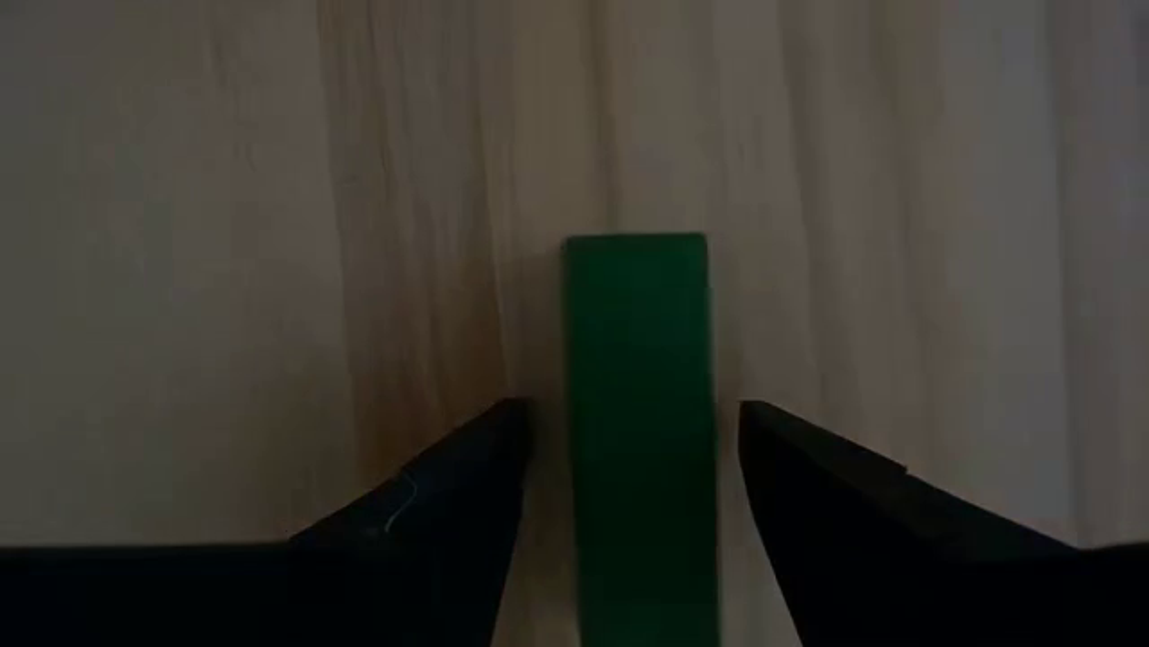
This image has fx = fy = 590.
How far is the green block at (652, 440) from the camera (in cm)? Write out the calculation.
Physical size ≈ 2.3 cm
Edges: (570, 444), (715, 438)
Size in the image = √((715 - 570)² + (444 - 438)²) = 145 px
Depth = focal length · physical size / size in the image = 590 · 2.3 / 145 = 9.4 cm
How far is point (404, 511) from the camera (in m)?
0.07
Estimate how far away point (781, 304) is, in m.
0.11
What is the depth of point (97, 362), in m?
0.10
